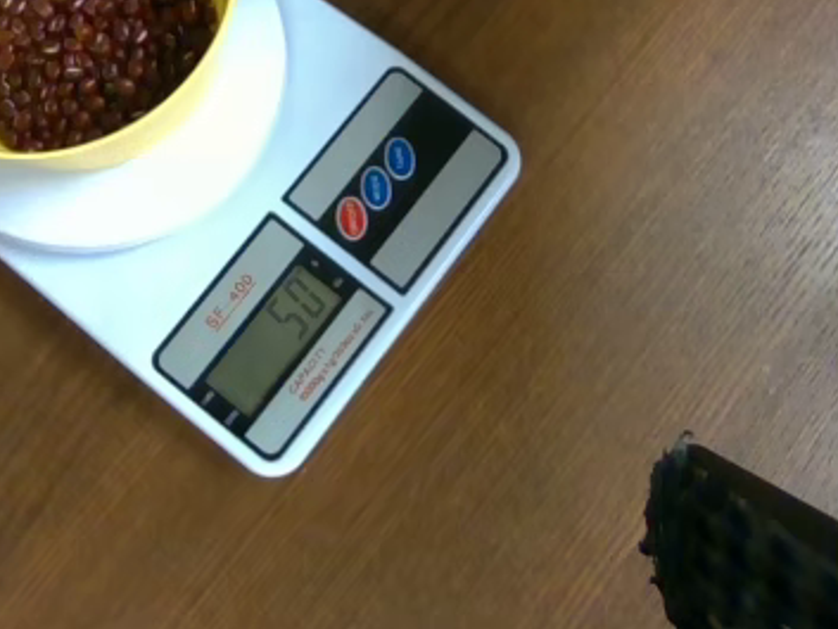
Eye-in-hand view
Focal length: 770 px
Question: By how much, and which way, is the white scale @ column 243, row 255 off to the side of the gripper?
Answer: 0.9 in left

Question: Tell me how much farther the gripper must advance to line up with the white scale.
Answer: approximately 6.6 in

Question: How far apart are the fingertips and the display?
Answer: approximately 7.0 in

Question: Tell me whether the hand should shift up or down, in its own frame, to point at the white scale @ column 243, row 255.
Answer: down

